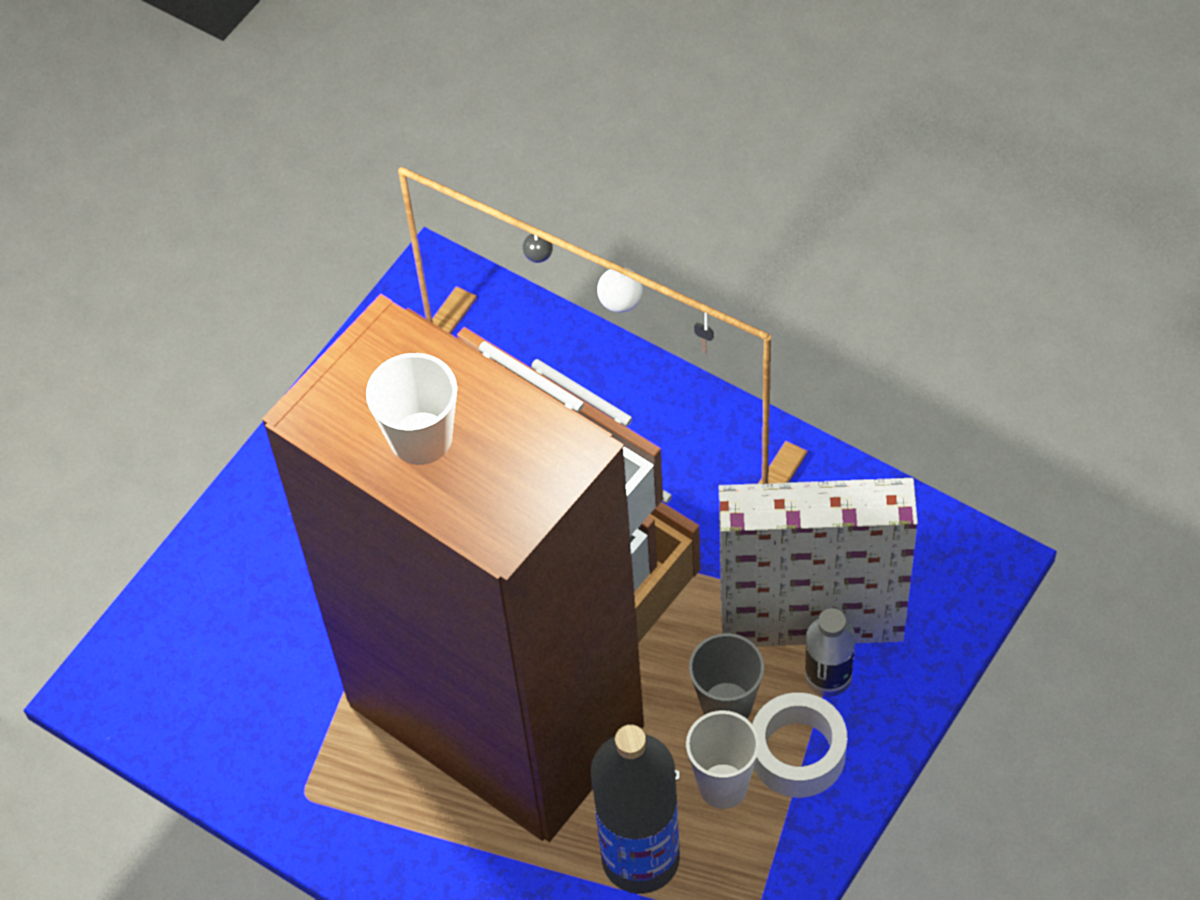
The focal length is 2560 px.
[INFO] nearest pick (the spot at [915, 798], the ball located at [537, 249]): The ball located at [537, 249]
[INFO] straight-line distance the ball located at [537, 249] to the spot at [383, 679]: 0.51 metres
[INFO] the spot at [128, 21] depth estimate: 4.57 metres
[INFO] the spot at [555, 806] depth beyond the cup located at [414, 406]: 0.39 metres
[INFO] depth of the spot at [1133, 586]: 3.89 metres
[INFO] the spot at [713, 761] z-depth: 2.90 metres
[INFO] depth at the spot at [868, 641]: 2.98 metres
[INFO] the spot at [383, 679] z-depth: 2.80 metres
